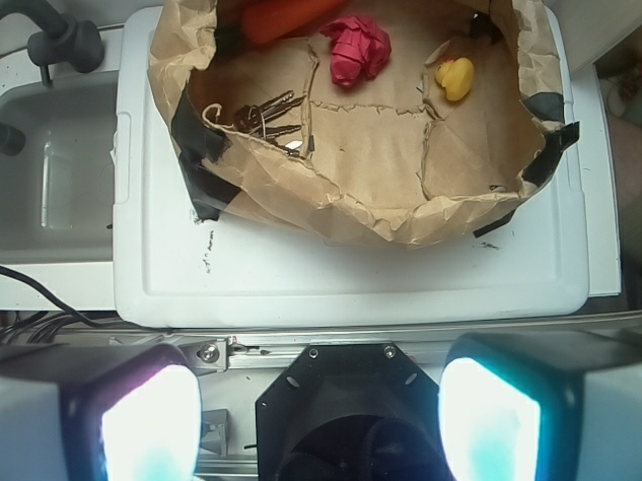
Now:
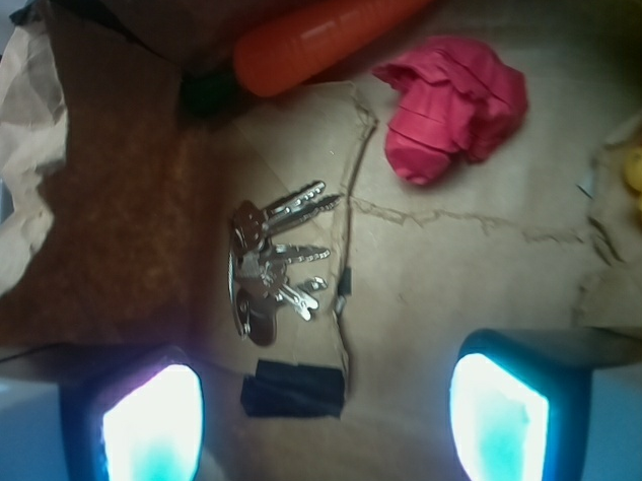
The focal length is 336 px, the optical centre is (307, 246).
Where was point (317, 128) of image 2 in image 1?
[286, 64]
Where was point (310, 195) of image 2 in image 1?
[286, 98]
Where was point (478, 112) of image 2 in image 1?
[371, 43]
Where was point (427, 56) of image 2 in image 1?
[349, 18]
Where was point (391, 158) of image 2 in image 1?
[333, 68]
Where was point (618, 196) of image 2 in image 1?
[434, 89]
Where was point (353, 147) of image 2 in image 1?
[307, 73]
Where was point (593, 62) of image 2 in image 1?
[419, 32]
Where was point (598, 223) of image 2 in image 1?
[428, 102]
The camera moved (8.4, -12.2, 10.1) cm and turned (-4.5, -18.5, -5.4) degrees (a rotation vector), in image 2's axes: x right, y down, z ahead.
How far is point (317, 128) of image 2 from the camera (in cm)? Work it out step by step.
Match in image 1: (286, 64)
Lens distortion: small
With the camera's turn undone = (286, 64) rotated by (4.5, 18.5, 5.4) degrees = (419, 23)
Parallax in y = 23 - 128 = -105 px
Pixels from centre = 23 - 246 = -223 px
Depth = (focal length * move down - pixels from centre * move ahead) / parallax = (336 * (-12.2) - (-223) * 10.1) / (-105) = (-4099.2 - (-2252.3)) / (-105) = -1846.9 / (-105) = 17.6 cm
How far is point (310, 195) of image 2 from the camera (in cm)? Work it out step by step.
Match in image 1: (286, 98)
Lens distortion: small
With the camera's turn undone = (286, 98) rotated by (4.5, 18.5, 5.4) degrees = (415, 62)
Parallax in y = 62 - 195 = -133 px
Pixels from centre = 62 - 246 = -184 px
Depth = (focal length * move down - pixels from centre * move ahead) / parallax = (336 * (-12.2) - (-184) * 10.1) / (-133) = (-4099.2 - (-1858.4)) / (-133) = -2240.8 / (-133) = 16.8 cm
